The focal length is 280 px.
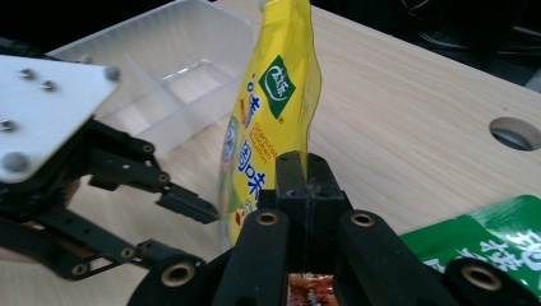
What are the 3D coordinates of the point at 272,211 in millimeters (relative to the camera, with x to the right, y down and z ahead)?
(1, 15, 72)

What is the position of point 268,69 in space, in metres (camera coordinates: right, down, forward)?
(-0.001, -0.036, 0.119)

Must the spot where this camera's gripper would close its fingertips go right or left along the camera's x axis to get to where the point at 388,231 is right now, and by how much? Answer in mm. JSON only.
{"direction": "right", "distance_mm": 19}

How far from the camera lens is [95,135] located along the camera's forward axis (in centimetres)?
16.9

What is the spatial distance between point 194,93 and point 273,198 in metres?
0.329

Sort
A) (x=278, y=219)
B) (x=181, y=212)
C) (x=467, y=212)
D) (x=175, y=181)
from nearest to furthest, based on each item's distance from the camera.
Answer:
(x=278, y=219)
(x=181, y=212)
(x=467, y=212)
(x=175, y=181)

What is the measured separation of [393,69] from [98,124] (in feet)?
1.184

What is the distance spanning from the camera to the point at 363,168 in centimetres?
28.3

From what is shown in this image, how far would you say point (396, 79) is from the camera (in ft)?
1.207

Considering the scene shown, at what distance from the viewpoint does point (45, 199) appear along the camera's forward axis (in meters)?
0.138

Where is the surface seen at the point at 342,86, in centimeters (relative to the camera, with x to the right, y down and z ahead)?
(9.6, -8.9, 36.8)

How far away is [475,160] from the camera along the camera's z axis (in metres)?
0.278

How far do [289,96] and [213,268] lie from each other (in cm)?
6.9

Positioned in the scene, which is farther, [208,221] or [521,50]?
[521,50]

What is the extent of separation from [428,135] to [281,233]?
0.973ft

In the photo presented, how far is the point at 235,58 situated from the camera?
0.371m

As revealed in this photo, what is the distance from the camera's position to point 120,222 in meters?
0.268

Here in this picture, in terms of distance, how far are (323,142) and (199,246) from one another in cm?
16.7

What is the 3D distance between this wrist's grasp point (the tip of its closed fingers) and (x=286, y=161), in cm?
1.9

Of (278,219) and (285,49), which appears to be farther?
(285,49)

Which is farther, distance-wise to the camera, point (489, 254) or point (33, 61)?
point (489, 254)

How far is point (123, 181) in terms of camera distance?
179 millimetres

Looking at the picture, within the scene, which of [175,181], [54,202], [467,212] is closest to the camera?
[54,202]

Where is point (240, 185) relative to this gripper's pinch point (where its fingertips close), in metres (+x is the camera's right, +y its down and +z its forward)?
(-0.024, 0.010, 0.032)

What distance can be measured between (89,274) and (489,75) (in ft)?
1.523

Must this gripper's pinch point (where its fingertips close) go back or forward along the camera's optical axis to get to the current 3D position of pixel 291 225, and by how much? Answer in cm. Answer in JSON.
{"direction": "back", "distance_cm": 3.7}

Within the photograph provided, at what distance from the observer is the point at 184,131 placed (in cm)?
31.0
